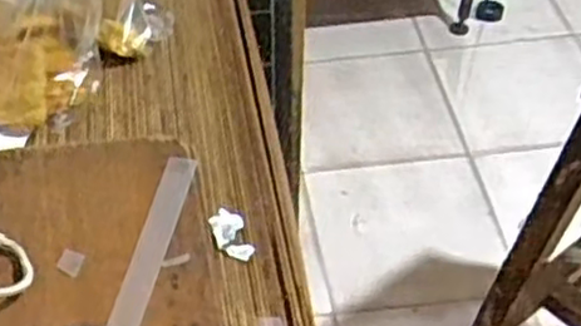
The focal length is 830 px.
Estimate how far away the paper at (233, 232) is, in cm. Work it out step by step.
Edge pixels: (220, 207), (241, 262)
Real size ≈ 5.7 cm
Apparent size = √((241 − 220)² + (262 − 207)²) = 59 px
Depth = focal length × real size / apparent size = 830 × 5.7 / 59 = 80.2 cm
